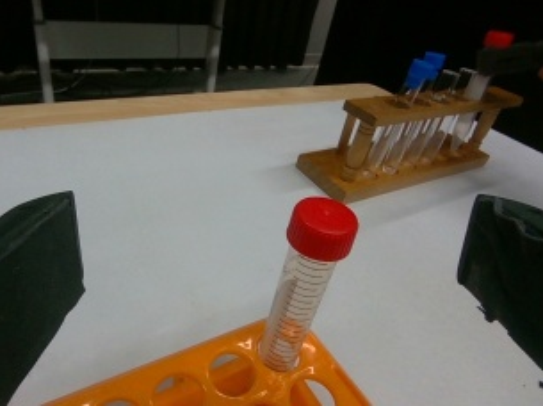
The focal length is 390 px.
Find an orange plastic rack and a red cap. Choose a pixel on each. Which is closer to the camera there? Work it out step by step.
Orange plastic rack: pixel (216, 374), depth ≈ 14.9 cm
Red cap: pixel (323, 225), depth ≈ 11.7 cm
Comparison: 11.7 < 14.9
Answer: red cap
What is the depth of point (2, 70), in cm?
186.7
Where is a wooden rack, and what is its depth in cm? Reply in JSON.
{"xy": [332, 166], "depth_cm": 36.5}
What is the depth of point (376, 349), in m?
0.224
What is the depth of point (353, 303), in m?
0.251
